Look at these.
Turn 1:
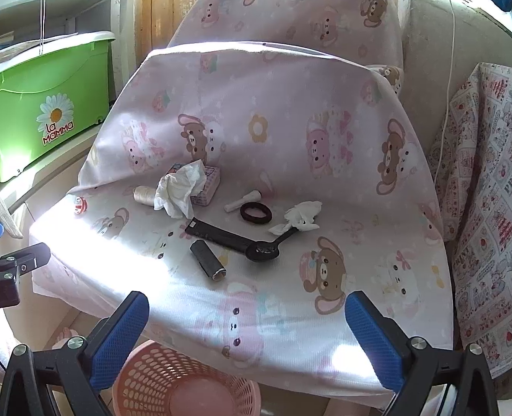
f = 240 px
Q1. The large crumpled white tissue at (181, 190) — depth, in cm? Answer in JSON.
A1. {"result_cm": 27.6}

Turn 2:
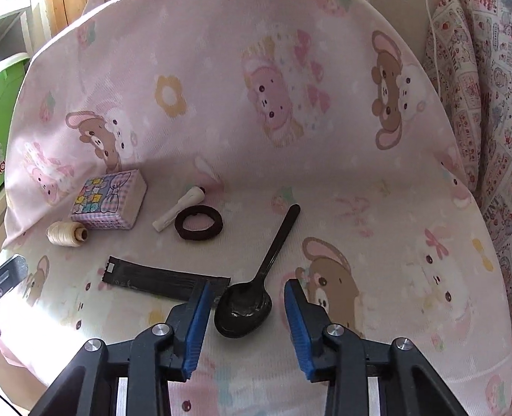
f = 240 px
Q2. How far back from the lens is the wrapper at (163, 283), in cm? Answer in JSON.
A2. {"result_cm": 14.3}

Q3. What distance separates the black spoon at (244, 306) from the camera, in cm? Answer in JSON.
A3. {"result_cm": 12.5}

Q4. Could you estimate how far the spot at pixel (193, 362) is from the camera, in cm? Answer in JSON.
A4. {"result_cm": 6.6}

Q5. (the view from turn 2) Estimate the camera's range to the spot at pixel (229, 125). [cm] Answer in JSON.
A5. {"result_cm": 17.5}

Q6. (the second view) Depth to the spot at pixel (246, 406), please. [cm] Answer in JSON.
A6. {"result_cm": 8.8}

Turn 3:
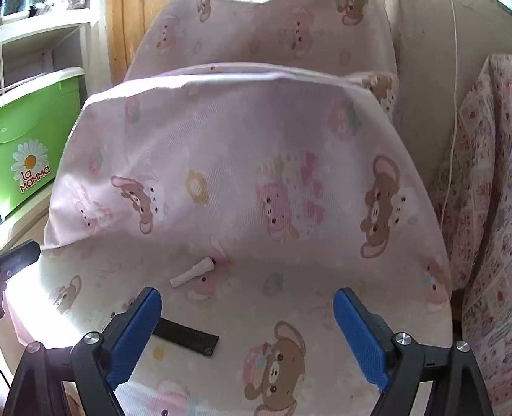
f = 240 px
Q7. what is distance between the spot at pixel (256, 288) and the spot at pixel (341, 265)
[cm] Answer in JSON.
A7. {"result_cm": 9.2}

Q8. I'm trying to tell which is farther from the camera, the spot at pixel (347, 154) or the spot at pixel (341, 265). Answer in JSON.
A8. {"result": "spot at pixel (341, 265)"}

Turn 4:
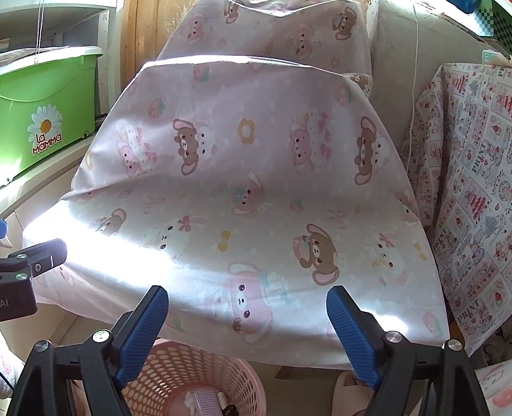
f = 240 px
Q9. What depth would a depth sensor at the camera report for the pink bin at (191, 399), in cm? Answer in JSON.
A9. {"result_cm": 38.9}

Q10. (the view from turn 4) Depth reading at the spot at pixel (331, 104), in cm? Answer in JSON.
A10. {"result_cm": 28.6}

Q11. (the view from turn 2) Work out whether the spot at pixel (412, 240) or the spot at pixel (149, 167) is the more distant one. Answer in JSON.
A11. {"result": "spot at pixel (149, 167)"}

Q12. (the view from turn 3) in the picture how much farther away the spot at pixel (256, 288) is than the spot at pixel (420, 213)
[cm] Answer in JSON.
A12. {"result_cm": 4.9}

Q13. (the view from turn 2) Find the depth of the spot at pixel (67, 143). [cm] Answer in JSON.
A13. {"result_cm": 17.0}

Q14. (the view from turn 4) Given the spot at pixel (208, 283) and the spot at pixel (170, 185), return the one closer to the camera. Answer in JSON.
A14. {"result": "spot at pixel (208, 283)"}

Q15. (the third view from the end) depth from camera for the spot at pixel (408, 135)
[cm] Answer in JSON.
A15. {"result_cm": 17.4}

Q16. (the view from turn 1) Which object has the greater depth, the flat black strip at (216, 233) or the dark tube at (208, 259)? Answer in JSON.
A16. {"result": "flat black strip"}

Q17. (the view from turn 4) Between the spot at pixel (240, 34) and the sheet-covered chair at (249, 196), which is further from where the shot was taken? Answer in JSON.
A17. {"result": "spot at pixel (240, 34)"}

